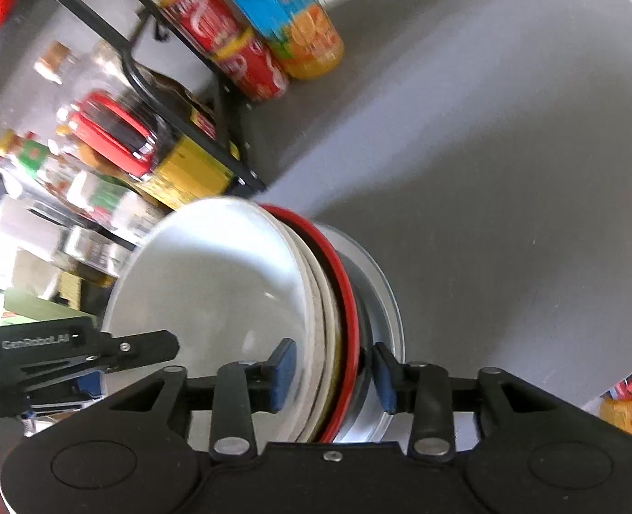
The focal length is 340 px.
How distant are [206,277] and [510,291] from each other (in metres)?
0.20

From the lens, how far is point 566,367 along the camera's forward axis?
0.555ft

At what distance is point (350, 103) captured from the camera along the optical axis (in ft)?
1.11

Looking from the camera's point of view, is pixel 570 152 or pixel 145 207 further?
pixel 145 207

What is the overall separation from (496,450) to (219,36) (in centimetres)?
42.1

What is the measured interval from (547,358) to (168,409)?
0.22 meters

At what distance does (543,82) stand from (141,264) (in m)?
0.37

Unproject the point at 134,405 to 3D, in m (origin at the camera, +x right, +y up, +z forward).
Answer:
(-0.047, -0.037, 0.071)

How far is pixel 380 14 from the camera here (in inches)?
14.67

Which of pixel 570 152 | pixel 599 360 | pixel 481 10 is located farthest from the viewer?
pixel 481 10

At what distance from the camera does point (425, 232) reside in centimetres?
25.2

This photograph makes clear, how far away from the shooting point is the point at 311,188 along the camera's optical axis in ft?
1.05

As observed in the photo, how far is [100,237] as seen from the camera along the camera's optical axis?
1.230 ft

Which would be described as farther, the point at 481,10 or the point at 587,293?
the point at 481,10

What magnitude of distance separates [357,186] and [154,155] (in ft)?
0.64

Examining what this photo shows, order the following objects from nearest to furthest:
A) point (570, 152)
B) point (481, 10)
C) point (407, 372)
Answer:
point (407, 372) < point (570, 152) < point (481, 10)

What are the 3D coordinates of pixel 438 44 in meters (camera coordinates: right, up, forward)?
(0.136, 0.243, 0.311)

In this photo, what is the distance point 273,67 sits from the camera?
375 mm

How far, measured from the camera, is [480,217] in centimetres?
23.4

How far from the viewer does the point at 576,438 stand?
0.148ft

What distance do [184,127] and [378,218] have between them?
18.4cm

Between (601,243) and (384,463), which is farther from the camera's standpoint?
(601,243)

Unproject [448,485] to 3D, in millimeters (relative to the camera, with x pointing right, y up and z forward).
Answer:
(21, -38, 43)
